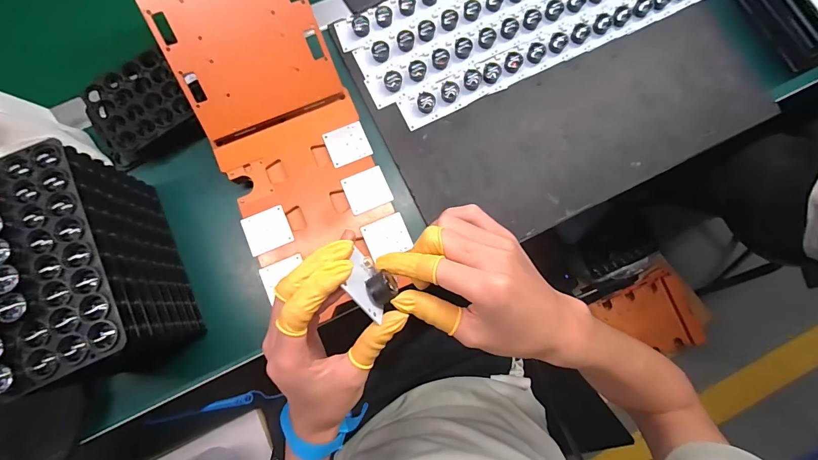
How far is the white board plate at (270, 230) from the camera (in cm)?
42.8
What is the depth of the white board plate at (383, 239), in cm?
43.1
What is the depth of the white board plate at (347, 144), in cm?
45.0
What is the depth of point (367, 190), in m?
0.44
